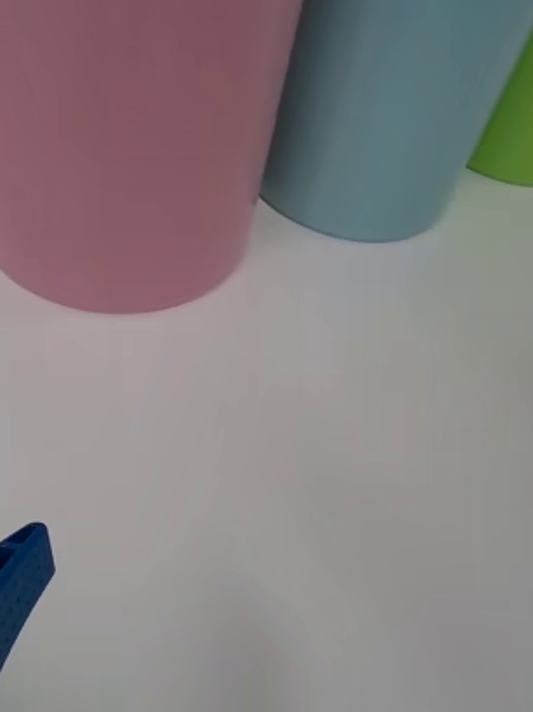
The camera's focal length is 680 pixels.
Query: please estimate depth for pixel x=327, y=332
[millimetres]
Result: ~377 mm.
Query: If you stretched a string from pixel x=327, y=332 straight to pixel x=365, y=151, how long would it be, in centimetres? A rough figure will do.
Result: ~10 cm.
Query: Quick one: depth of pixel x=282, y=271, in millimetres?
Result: ~402 mm.
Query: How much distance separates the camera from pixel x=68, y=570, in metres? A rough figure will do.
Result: ~0.27 m.
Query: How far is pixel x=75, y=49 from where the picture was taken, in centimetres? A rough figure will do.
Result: ~25 cm.
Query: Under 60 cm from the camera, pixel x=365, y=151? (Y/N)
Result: Y.
